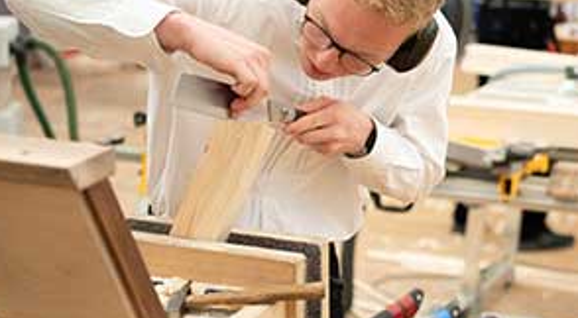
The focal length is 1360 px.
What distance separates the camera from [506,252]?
188 inches

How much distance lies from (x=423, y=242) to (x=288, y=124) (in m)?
3.37

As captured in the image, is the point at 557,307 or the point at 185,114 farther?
the point at 557,307

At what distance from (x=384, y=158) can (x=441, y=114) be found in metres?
0.19

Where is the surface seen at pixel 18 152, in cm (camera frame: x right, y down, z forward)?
(-26, -1, 131)

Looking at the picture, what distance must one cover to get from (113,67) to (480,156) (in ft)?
18.2

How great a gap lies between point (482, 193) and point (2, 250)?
247cm

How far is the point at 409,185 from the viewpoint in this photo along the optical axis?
212 centimetres

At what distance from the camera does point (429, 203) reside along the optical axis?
19.0 feet

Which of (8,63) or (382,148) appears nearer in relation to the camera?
(382,148)

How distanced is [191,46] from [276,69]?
18.5 inches

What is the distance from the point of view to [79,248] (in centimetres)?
136

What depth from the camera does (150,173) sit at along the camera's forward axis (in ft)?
7.53

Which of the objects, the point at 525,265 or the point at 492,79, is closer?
the point at 492,79

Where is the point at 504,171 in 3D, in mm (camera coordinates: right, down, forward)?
(591, 35, 3705)

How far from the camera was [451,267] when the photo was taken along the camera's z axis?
5.00 metres

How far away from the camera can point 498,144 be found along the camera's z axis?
3.75 metres

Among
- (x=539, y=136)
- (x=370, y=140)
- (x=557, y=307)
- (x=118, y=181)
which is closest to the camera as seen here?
(x=370, y=140)

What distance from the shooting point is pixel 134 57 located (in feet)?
6.45

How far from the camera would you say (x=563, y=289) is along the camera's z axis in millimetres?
4778

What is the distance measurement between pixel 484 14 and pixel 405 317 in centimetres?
460

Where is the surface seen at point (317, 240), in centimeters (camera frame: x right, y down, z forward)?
(4, 12, 201)

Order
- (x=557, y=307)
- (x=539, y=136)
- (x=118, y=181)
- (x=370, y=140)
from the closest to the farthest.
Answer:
(x=370, y=140) → (x=539, y=136) → (x=557, y=307) → (x=118, y=181)
